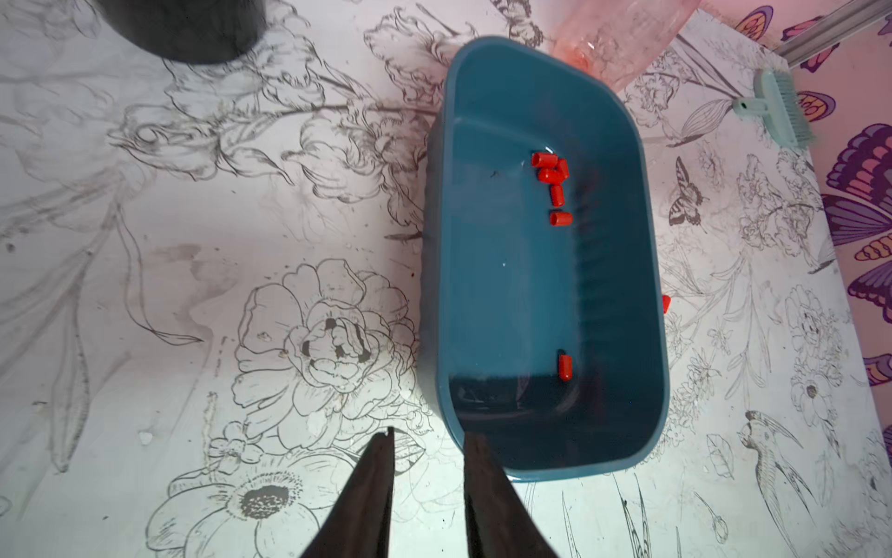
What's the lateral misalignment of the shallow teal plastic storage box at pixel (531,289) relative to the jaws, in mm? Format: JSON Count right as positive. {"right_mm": 81}
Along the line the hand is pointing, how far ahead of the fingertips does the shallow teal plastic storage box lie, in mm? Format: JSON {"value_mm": 156}
